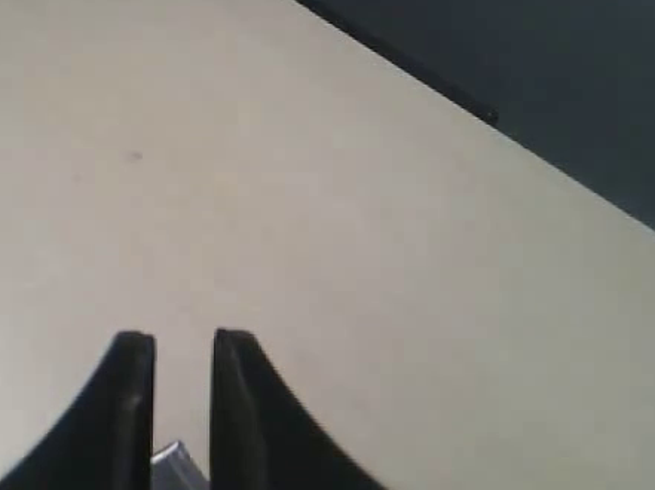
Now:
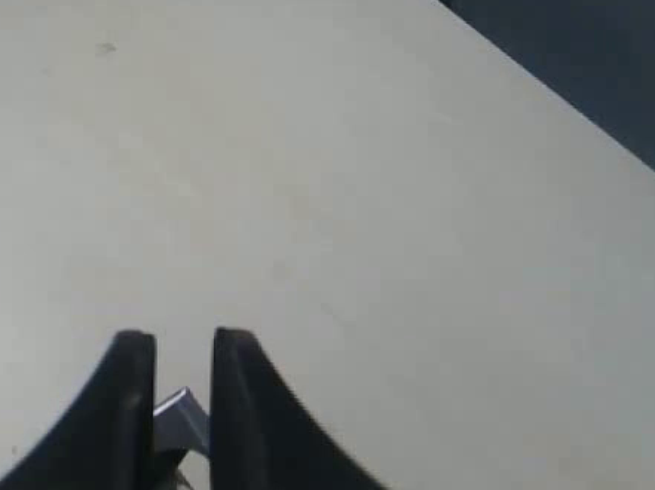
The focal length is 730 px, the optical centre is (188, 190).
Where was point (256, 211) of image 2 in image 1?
[277, 304]
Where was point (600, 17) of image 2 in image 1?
[644, 131]
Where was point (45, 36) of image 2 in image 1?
[74, 146]
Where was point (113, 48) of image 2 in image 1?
[139, 155]
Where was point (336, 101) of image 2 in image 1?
[359, 200]
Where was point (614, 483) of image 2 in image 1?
out of view
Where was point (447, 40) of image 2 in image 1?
[473, 143]
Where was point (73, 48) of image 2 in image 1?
[100, 156]
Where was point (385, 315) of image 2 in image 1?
[417, 410]
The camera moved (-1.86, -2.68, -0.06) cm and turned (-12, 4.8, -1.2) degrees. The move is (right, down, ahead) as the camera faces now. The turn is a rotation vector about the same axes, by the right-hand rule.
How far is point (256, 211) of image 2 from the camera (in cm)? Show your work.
Match in image 1: (277, 304)
Lens distortion: small
Without the rotation = (277, 304) rotated by (12, -4.8, 1.2) degrees = (214, 151)
Shift in y = 151 - 211 = -60 px
Pixels from centre = 151 - 190 = -39 px
Depth = (focal length * move down - pixels from centre * move ahead) / shift = (730 * (-2.68) - (-39) * (-0.06)) / (-60) = (-1956.4 - 2.34) / (-60) = -1958.74 / (-60) = 32.6 cm
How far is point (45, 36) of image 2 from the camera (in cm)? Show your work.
Match in image 1: (74, 146)
Lens distortion: small
Without the rotation = (74, 146) rotated by (12, -4.8, 1.2) degrees = (7, -17)
Shift in y = -17 - 36 = -53 px
Pixels from centre = -17 - 190 = -207 px
Depth = (focal length * move down - pixels from centre * move ahead) / shift = (730 * (-2.68) - (-207) * (-0.06)) / (-53) = (-1956.4 - 12.42) / (-53) = -1968.82 / (-53) = 37.1 cm
